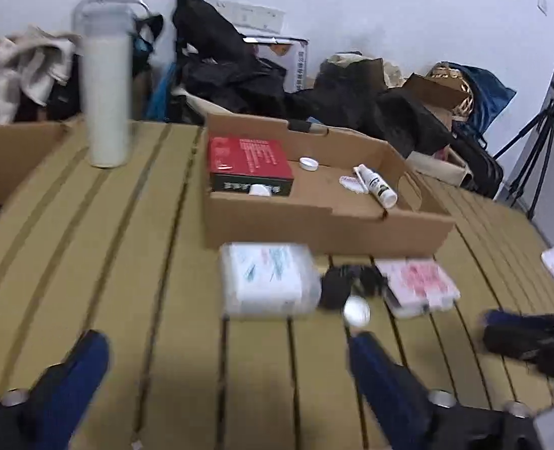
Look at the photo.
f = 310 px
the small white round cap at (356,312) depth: 11 inches.
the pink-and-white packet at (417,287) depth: 13 inches.
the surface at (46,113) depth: 18 inches.
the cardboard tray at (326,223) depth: 12 inches.
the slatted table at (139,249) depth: 11 inches.
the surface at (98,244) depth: 11 inches.
